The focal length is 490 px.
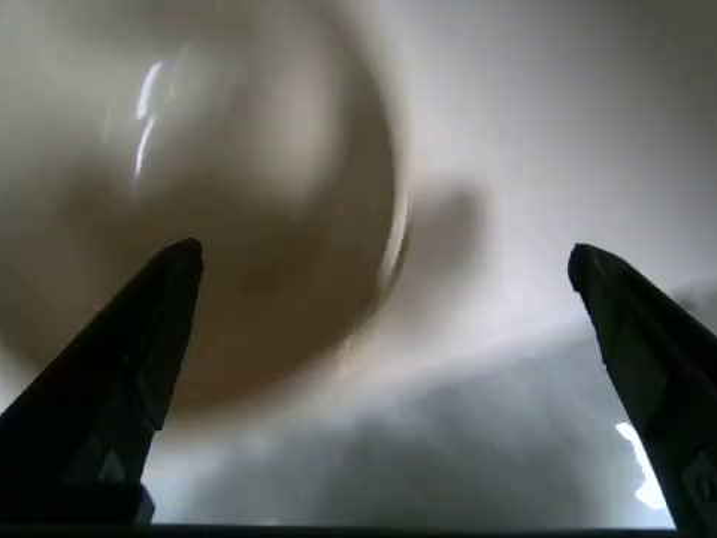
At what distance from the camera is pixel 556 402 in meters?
0.591

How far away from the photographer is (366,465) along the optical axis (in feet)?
2.078

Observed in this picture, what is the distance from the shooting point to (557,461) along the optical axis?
1.942ft

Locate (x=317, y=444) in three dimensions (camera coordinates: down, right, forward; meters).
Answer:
(0.232, -0.054, 0.644)

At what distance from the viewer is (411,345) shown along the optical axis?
187 mm

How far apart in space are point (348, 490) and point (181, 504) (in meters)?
0.244

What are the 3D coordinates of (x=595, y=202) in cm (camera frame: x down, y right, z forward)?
(-2.4, 8.6, 17.7)

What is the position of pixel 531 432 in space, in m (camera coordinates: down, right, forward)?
(0.200, 0.211, 0.597)

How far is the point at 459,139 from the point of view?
183 millimetres

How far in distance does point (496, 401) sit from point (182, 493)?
45.1 centimetres

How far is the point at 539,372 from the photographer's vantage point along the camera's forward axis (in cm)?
59.3

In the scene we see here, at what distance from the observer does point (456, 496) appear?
0.614 m

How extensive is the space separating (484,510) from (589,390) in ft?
0.645

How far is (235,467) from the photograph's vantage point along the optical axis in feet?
2.183

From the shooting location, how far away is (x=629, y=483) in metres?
0.579

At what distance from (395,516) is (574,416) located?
0.257 metres
